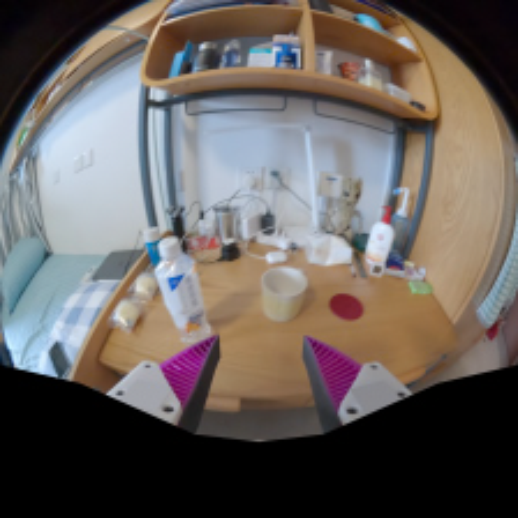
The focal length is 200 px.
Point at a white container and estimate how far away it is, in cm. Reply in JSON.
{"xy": [285, 287], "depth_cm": 46.6}
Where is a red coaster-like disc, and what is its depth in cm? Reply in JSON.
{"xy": [343, 306], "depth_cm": 46.7}
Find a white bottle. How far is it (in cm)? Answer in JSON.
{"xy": [176, 276], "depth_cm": 28.8}
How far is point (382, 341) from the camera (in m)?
0.367
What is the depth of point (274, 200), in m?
0.729
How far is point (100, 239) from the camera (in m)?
0.843
